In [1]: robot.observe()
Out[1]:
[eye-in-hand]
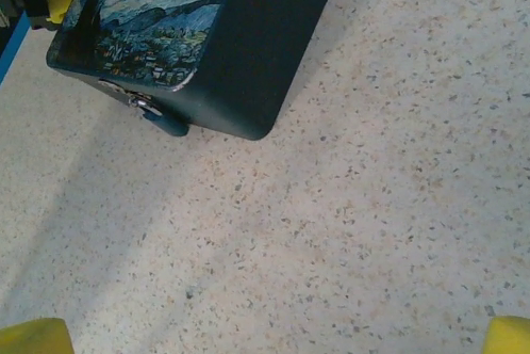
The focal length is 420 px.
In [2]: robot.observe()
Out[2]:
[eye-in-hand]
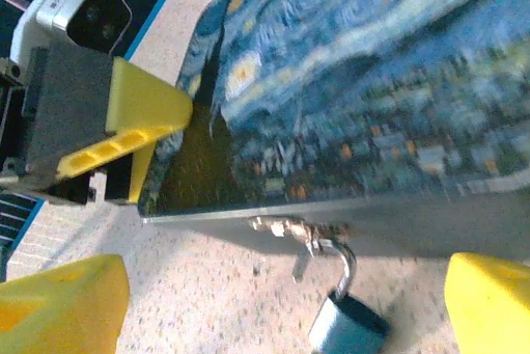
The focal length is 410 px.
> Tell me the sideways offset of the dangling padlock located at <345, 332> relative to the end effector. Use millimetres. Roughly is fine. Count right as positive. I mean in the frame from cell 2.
23
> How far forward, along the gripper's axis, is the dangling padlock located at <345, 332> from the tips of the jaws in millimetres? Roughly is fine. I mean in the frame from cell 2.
30
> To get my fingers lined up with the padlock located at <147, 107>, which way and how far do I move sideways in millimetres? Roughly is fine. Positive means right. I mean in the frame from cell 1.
-82
